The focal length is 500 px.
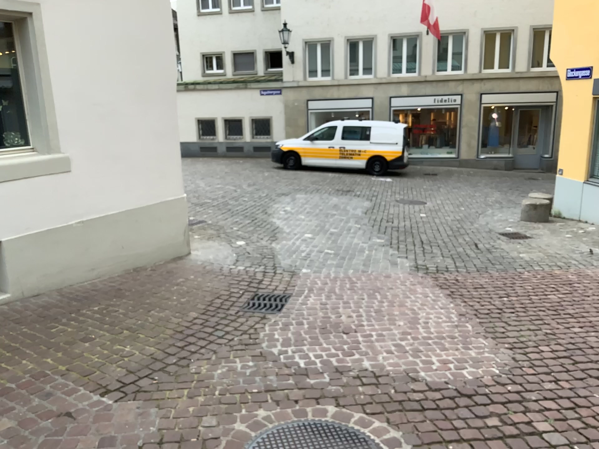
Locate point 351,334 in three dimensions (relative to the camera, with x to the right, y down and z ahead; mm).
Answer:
(450, 874, 3994)

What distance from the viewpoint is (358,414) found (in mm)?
2820

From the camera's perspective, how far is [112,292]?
16.1ft

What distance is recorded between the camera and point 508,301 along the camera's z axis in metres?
4.88

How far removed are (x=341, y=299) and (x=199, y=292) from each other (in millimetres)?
1412

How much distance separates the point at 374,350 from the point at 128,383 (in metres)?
1.72

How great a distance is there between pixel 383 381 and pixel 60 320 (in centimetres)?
268

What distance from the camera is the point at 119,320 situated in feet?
13.8

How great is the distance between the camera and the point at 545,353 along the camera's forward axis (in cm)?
367

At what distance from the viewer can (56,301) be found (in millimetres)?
4633

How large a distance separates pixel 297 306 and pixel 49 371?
2140 millimetres

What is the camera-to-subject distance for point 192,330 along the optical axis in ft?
13.3

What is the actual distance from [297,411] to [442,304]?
7.89 ft

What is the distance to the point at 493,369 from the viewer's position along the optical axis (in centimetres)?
339

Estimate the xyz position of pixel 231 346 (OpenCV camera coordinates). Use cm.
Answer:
(-47, 91, 374)

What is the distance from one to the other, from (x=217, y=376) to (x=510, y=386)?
1859 millimetres

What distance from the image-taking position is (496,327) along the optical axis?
419cm

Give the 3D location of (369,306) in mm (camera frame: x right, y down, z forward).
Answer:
(700, 760, 4668)
